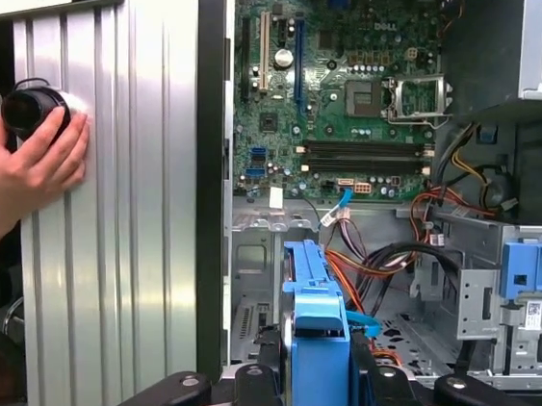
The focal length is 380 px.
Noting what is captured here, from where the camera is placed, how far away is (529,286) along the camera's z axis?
11.96 inches

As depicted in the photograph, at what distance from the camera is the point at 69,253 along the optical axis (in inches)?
18.73

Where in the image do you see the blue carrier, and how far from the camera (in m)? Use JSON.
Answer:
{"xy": [313, 333], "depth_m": 0.140}

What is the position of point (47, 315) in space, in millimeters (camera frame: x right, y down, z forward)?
(-276, 139, 475)

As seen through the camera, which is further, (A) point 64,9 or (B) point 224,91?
(A) point 64,9

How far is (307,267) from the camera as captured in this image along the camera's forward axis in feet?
0.62

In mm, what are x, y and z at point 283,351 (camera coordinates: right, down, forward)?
(5, 55, 141)

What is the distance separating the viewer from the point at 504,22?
1.064 feet

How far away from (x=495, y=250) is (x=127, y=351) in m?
0.43

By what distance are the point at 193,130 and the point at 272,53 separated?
13.0cm

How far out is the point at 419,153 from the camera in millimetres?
445

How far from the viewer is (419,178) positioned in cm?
45.4

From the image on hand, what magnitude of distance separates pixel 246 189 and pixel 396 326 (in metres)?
0.24

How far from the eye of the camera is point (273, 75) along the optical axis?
44.4 cm

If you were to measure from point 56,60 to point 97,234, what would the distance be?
0.697 ft

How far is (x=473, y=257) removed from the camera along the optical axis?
35.6 centimetres

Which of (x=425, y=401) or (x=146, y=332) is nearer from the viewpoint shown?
(x=425, y=401)

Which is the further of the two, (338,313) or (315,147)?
(315,147)
